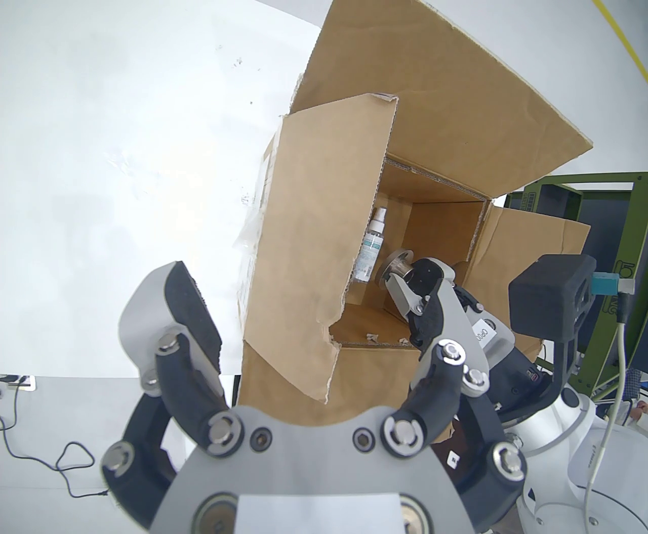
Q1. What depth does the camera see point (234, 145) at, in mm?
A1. about 355 mm

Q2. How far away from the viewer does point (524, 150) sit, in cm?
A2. about 24.5 cm

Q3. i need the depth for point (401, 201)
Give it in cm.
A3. about 47.7 cm

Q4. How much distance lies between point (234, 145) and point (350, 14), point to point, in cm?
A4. about 25.2 cm

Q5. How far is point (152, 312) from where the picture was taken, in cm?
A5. about 8.7 cm

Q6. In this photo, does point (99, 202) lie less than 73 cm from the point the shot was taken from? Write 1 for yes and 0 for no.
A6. 1

